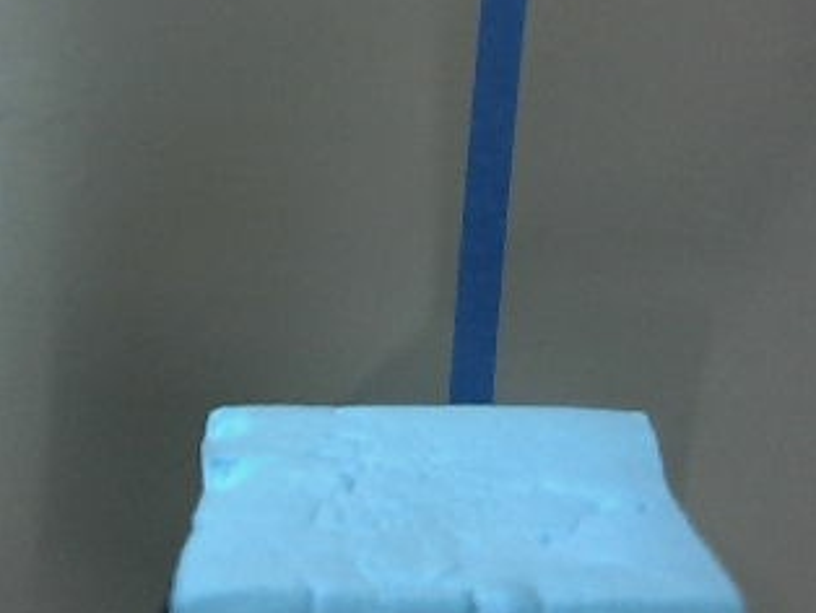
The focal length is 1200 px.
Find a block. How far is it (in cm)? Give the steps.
Position in the image: (430, 596)
Edges: (172, 597), (739, 597)
Span in the image = 739 − 172 = 567 px
True span ≈ 6.0 cm
Distance = focal length × true span / span in the image = 1200 × 6.0 / 567 = 12.7 cm
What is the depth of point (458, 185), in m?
0.266
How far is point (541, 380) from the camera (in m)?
0.272
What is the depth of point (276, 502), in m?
0.147
